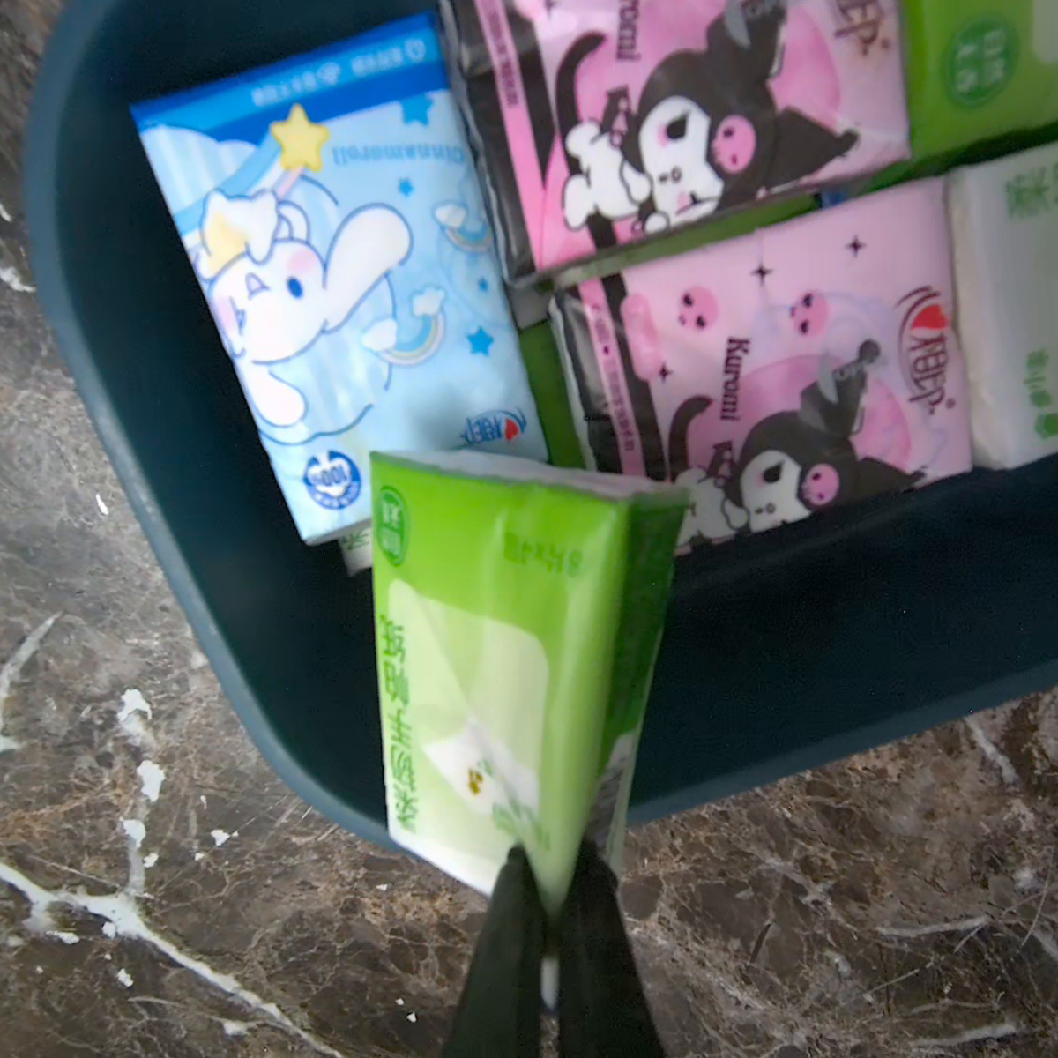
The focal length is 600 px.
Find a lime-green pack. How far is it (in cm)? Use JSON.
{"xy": [525, 556], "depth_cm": 8.3}
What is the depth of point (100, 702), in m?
0.186
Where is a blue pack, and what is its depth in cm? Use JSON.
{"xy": [314, 167], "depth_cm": 10.2}
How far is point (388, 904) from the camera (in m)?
0.208
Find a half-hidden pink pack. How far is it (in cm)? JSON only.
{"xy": [766, 358], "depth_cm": 11.0}
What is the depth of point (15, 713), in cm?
18.5
